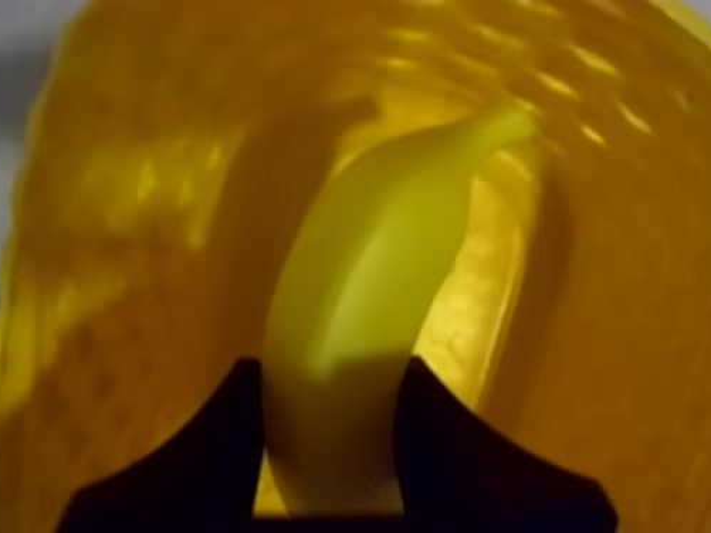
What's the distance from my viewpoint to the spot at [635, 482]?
15.0cm

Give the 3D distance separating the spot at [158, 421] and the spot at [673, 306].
16.9cm

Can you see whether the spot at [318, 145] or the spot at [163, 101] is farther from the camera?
The spot at [318, 145]

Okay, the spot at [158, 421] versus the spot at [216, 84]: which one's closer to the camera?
The spot at [216, 84]

